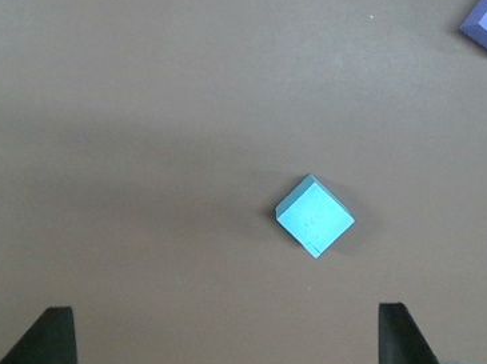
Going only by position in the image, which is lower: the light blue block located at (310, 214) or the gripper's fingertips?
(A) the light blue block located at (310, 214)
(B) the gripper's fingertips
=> (B)
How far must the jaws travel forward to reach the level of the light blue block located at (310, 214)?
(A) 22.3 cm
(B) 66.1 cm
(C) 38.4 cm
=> (C)
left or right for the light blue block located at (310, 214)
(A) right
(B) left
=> (A)
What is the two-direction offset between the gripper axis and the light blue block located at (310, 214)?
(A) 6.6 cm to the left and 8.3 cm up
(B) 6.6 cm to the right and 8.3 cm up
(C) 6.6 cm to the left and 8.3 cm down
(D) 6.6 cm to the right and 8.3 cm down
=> (D)
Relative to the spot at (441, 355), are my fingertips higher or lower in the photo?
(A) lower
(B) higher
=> (B)
